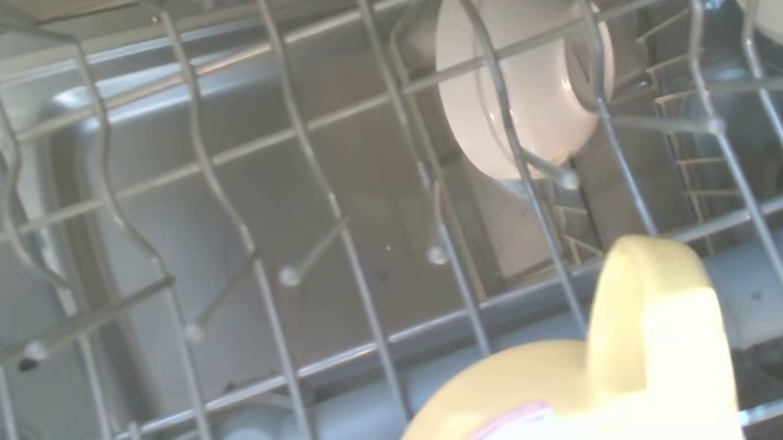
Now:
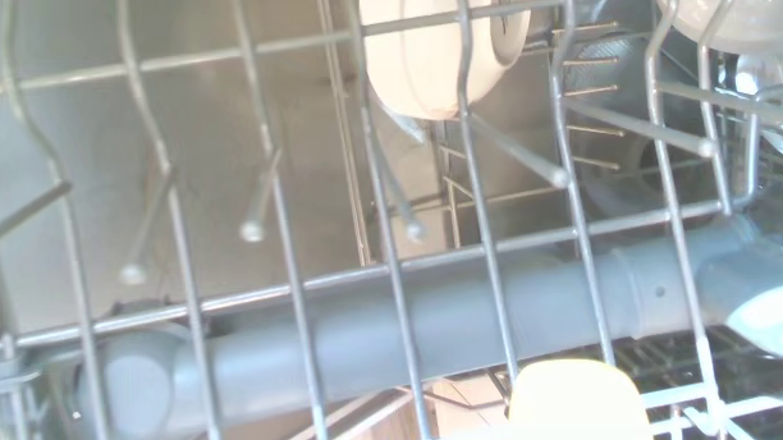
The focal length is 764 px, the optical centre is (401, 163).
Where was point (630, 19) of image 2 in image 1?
[729, 43]
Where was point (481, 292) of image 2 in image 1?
[565, 322]
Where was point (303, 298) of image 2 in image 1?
[390, 351]
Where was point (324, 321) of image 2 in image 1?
[414, 373]
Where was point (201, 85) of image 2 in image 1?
[311, 187]
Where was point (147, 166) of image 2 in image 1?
[273, 270]
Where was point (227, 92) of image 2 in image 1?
[335, 189]
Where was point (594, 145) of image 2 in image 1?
[720, 177]
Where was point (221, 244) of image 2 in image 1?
[354, 336]
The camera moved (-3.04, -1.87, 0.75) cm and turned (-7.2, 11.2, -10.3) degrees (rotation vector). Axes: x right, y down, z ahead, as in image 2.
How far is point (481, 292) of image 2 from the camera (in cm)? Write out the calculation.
In image 1: (565, 322)
Lens distortion: small
With the camera's turn undone = (565, 322) rotated by (7.2, -11.2, 10.3) degrees = (391, 235)
Parallax in x = 391 - 481 = -90 px
Pixels from centre = 391 - 401 = -10 px
Depth = (focal length × move right - pixels from centre × move ahead) / parallax = (764 × (-3.04) - (-10) × 0.75) / (-90) = (-2322.56 - (-7.5)) / (-90) = -2315.06 / (-90) = 25.7 cm
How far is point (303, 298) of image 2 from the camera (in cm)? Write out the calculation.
In image 1: (390, 351)
Lens distortion: small
With the camera's turn undone = (390, 351) rotated by (7.2, -11.2, 10.3) degrees = (215, 237)
Parallax in x = 215 - 303 = -88 px
Pixels from centre = 215 - 401 = -186 px
Depth = (focal length × move right - pixels from centre × move ahead) / parallax = (764 × (-3.04) - (-186) × 0.75) / (-88) = (-2322.56 - (-139.5)) / (-88) = -2183.06 / (-88) = 24.8 cm
